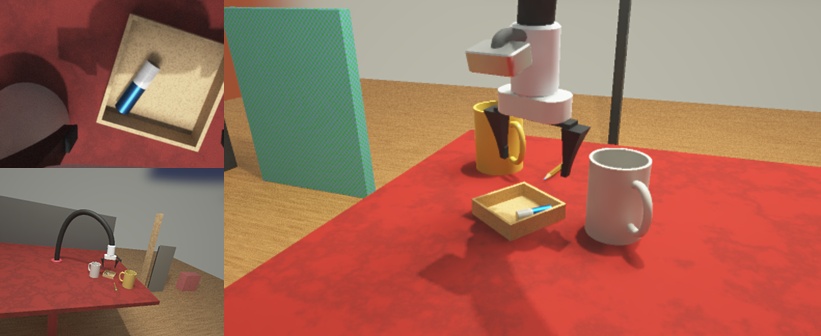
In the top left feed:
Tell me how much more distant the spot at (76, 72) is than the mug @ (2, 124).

That's about 6.1 cm.

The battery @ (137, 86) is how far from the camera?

20.5 cm, roughly.

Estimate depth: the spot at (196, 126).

It's roughly 22.3 cm from the lens.

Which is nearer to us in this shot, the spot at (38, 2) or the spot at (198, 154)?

It looks like the spot at (38, 2) is nearer.

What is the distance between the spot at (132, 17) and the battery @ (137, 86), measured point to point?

5.8 cm or so.

